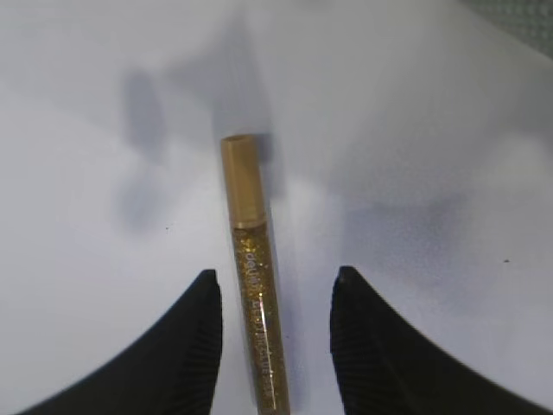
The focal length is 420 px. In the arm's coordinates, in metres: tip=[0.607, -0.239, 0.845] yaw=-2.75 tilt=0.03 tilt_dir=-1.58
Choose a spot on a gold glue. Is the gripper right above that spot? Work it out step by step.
Gold glue: at (255, 286)
Spot straight below the gripper: (271, 217)
Error right in the picture ≈ -0.006 m
Error up in the picture ≈ -0.026 m
Picture right, in the arm's axes = (cos(yaw), sin(yaw)) = (cos(-2.75), sin(-2.75)) = (-0.924, -0.382)
Picture up, in the arm's axes = (-sin(yaw), cos(yaw)) = (0.382, -0.924)
Move = error right * picture right + error up * picture up = -0.006 * (-0.924, -0.382) + (-0.026) * (0.382, -0.924) = (-0.004, 0.026) m
Target = tip + move = (0.607, -0.239) + (-0.004, 0.026) = (0.603, -0.213) m
Length of the move = sqrt((-0.004)^2 + 0.026^2) = 0.026 m
Lined up (within 0.02 m)? 0.026 >= 0.02, so no
